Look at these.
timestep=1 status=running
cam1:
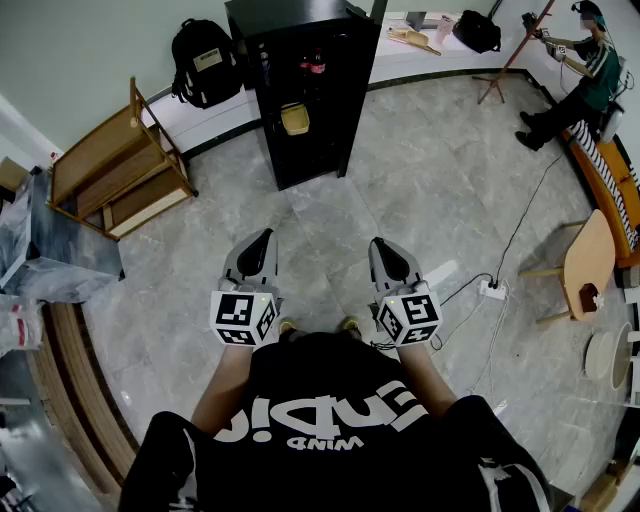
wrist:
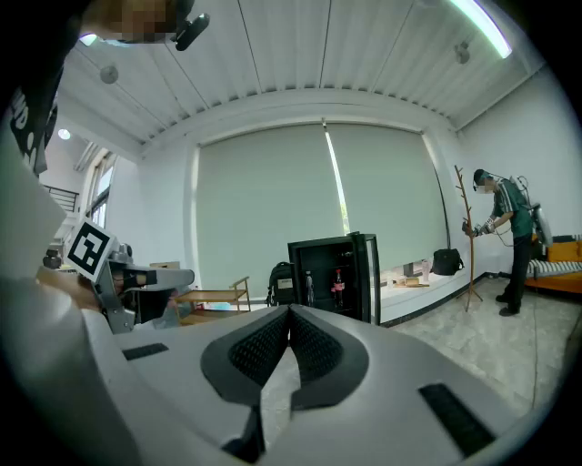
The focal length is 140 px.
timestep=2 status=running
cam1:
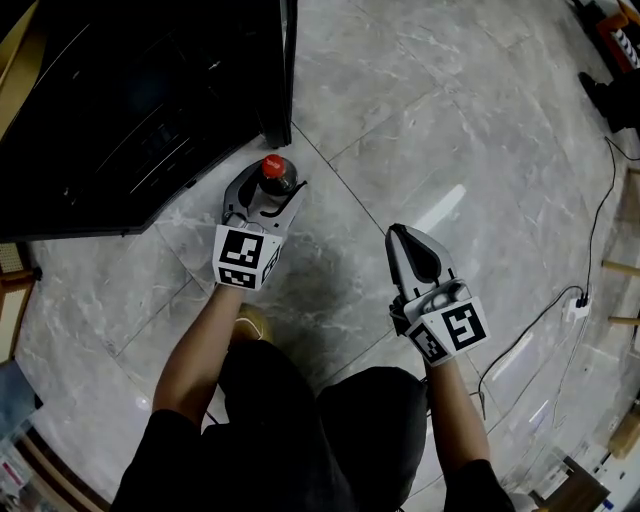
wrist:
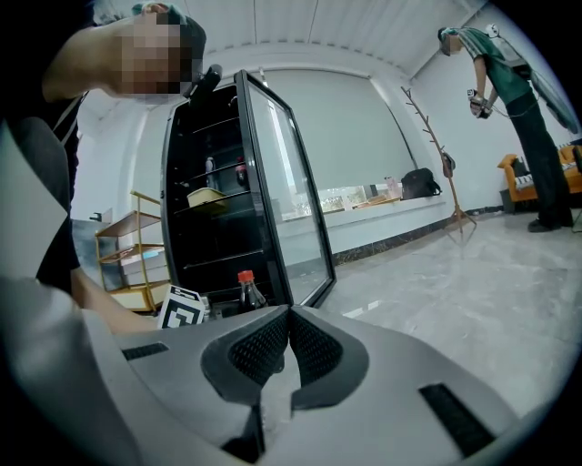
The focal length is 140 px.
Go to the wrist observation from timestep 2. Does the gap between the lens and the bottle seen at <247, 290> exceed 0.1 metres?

Yes

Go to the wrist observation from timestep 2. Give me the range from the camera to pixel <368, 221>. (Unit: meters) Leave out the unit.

0.96

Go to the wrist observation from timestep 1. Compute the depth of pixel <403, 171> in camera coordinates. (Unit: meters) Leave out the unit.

1.41

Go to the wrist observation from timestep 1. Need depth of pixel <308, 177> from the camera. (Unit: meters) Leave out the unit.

1.43

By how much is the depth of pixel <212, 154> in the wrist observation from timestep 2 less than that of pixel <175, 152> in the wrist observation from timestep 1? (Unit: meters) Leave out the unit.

0.66

